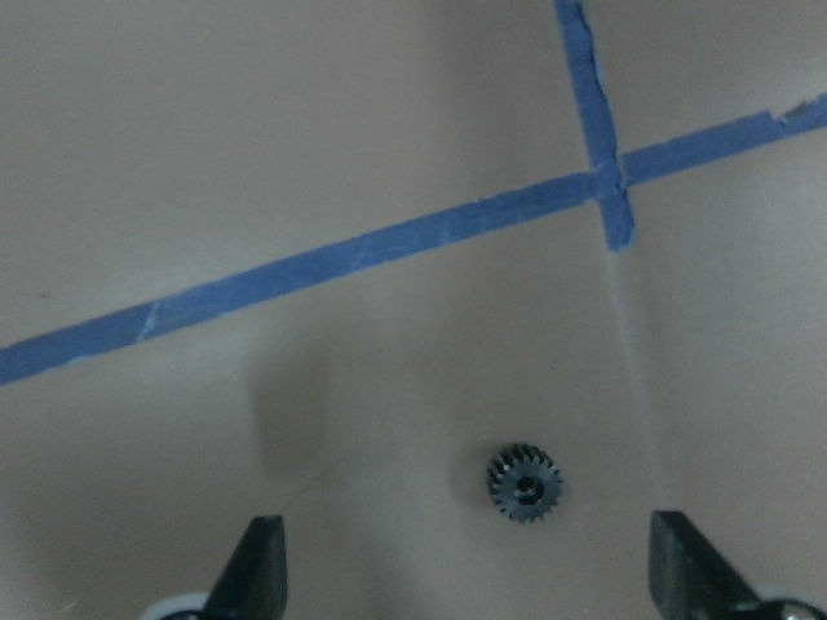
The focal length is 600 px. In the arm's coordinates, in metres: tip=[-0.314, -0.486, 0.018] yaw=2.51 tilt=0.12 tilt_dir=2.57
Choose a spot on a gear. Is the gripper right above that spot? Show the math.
Gear: pixel (523, 477)
Going straight down, the gripper lands at: (446, 486)
Gap right in the image ≈ 0.023 m
Gap up in the image ≈ 0.004 m
Image right, in the arm's axes = (cos(yaw), sin(yaw)) = (cos(2.51), sin(2.51)) = (-0.807, 0.590)
Image up, in the arm's axes = (-sin(yaw), cos(yaw)) = (-0.590, -0.807)
Move = gap right · image right + gap up · image up = 0.023 · (-0.807, 0.590) + 0.004 · (-0.590, -0.807) = (-0.021, 0.010) m
Target = tip + move = (-0.314, -0.486) + (-0.021, 0.010) = (-0.335, -0.476) m
Length of the move = √((-0.021)² + 0.010²) = 0.023 m
Lined up (within 0.02 m)? 0.023 ≥ 0.02, so no
